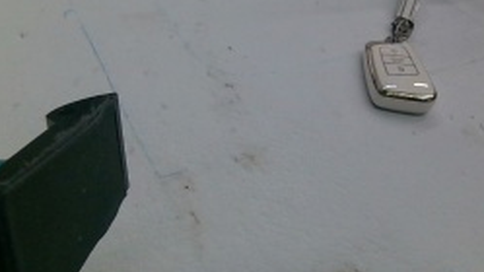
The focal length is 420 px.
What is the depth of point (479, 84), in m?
0.313
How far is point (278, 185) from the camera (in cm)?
19.8
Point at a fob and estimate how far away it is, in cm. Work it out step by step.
Location: (399, 82)
Edges: (366, 77), (428, 77)
Size in the image = 428 - 366 = 62 px
Physical size: about 4.0 cm
Distance from the camera = focal length * physical size / size in the image = 420 * 4.0 / 62 = 27.1 cm
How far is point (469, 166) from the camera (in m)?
0.239
